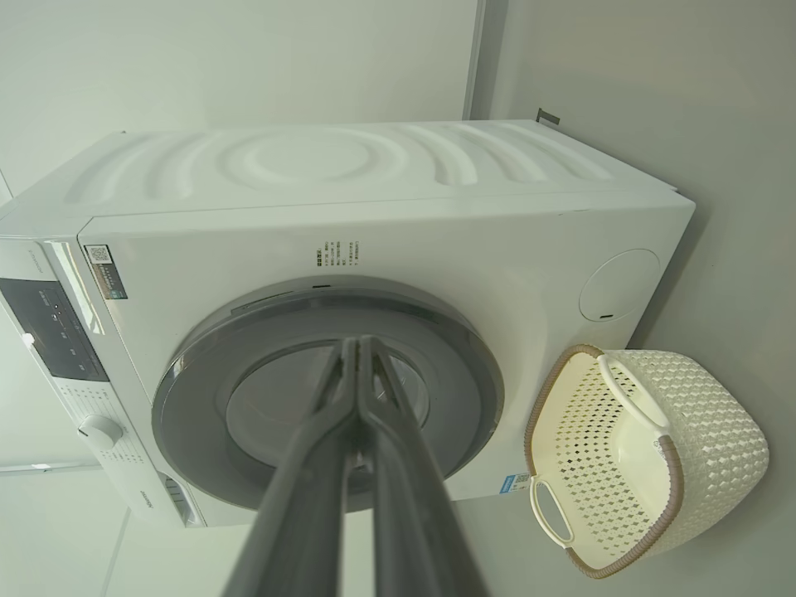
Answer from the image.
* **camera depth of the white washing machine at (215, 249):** 413mm
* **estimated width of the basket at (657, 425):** 309mm
